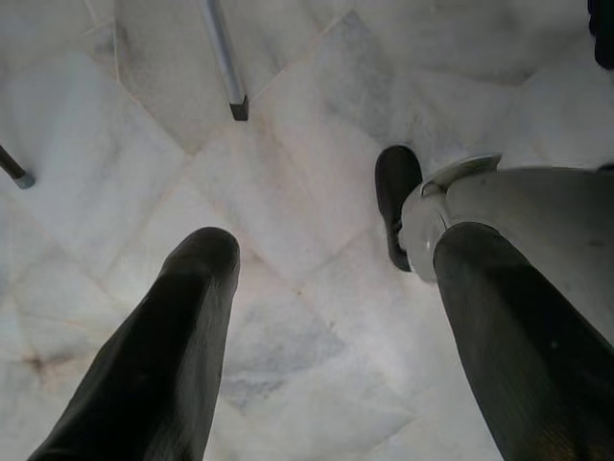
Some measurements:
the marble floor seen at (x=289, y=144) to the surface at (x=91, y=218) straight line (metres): 0.35
